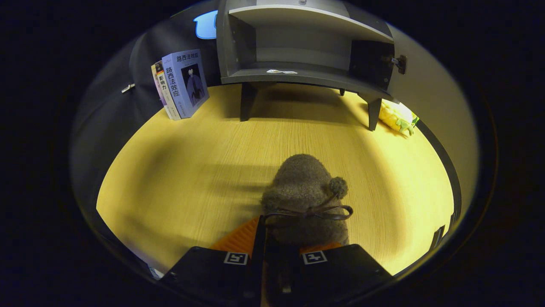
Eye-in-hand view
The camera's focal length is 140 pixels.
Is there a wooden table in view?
Yes
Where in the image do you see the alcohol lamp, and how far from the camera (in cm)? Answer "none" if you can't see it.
none
